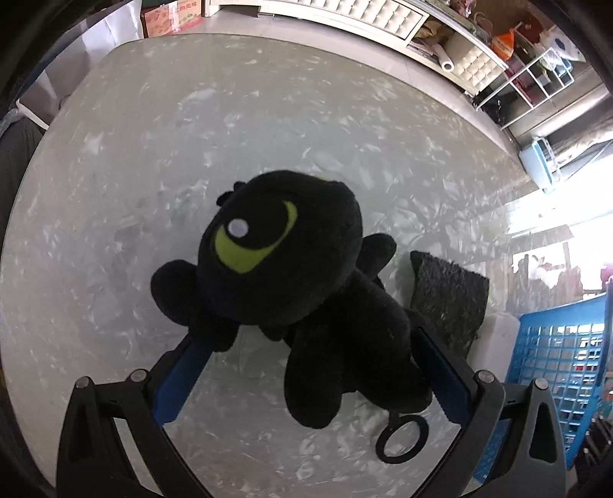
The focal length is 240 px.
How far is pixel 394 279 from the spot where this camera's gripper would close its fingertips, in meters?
0.057

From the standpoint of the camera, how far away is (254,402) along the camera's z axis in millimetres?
108

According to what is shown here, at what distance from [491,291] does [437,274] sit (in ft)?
0.285

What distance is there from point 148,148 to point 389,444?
260 mm

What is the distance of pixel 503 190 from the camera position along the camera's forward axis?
0.656 feet

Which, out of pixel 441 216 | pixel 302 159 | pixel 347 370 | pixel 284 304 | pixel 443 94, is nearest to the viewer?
pixel 284 304

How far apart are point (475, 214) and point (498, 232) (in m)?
0.043

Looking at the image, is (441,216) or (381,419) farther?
(441,216)

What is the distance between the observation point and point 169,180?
0.115 metres

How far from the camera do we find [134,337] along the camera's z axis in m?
0.097

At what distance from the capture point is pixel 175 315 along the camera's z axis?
0.271ft

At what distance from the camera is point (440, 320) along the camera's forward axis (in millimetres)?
133

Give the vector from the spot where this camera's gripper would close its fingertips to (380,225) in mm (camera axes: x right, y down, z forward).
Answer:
(45, -55, 13)

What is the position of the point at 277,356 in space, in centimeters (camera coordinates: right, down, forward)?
(-1.7, 5.2, 11.7)

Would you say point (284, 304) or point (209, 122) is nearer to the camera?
point (284, 304)

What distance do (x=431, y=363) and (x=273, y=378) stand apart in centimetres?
8.0

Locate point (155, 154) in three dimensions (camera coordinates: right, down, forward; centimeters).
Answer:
(-9.8, -6.5, 11.5)

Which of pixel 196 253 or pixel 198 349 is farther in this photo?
pixel 196 253

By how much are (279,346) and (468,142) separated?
0.272 meters

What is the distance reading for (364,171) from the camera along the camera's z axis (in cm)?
14.8

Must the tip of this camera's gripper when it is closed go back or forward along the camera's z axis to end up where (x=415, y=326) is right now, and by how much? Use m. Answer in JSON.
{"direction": "back", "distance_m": 0.036}

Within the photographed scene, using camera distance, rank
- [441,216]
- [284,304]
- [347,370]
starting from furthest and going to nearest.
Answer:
1. [441,216]
2. [347,370]
3. [284,304]

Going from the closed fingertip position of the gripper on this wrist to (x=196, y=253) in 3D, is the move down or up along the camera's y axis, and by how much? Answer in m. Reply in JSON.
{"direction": "up", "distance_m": 0.037}

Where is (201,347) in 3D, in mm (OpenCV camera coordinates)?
(-46, 38, 86)

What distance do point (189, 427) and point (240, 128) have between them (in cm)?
18.6

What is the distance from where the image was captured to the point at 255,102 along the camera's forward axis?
0.449 ft

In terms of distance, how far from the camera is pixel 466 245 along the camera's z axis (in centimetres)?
16.3
